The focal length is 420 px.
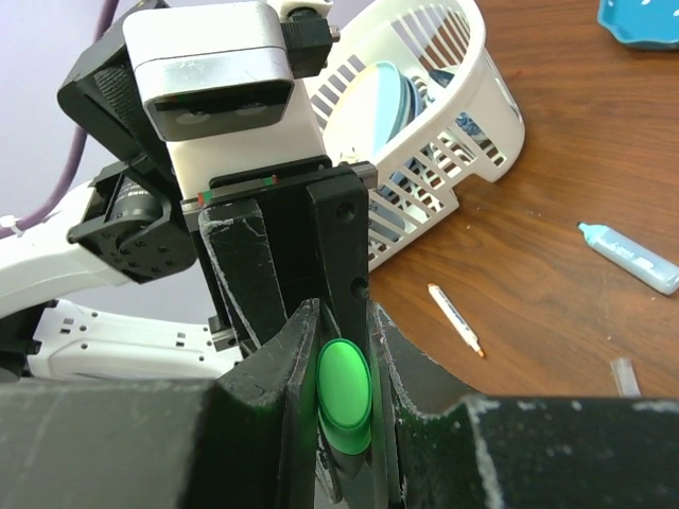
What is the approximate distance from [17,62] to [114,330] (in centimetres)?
37.0

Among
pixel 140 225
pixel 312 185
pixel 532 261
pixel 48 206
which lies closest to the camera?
pixel 312 185

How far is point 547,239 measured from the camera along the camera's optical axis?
42.9 cm

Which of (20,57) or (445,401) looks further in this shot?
(20,57)

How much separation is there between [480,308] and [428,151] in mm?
177

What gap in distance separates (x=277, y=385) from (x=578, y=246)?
405 millimetres

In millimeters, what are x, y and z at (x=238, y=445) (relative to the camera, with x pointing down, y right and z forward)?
(20, -12, 44)

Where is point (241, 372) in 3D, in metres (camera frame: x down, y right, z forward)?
(0.023, -0.022, 0.085)

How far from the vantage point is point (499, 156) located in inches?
18.33

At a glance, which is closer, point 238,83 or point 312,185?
point 238,83

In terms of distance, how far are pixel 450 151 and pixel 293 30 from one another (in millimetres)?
333

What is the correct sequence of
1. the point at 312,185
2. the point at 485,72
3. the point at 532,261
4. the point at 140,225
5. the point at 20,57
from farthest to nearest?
the point at 20,57
the point at 532,261
the point at 485,72
the point at 140,225
the point at 312,185

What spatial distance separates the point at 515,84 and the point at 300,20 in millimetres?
505

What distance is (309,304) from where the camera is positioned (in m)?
0.14

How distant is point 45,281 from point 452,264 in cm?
40.1

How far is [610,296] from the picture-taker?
36.5 centimetres

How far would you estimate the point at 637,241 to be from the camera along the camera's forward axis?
367 millimetres

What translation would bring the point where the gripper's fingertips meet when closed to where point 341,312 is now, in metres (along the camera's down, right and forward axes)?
(0.003, -0.001, 0.020)

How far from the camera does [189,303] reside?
745mm

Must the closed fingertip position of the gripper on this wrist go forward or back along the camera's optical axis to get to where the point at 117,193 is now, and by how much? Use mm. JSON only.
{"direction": "forward", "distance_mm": 118}

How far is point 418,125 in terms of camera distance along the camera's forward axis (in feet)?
1.27

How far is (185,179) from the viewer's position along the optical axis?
154 millimetres

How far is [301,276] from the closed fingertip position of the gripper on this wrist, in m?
0.04

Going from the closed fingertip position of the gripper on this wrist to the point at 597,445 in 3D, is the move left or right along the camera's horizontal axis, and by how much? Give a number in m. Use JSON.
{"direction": "right", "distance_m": 0.020}

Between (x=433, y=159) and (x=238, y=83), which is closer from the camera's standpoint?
(x=238, y=83)

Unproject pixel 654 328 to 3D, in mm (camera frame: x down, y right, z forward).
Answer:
(54, 247, 333)

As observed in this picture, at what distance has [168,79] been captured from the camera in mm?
107
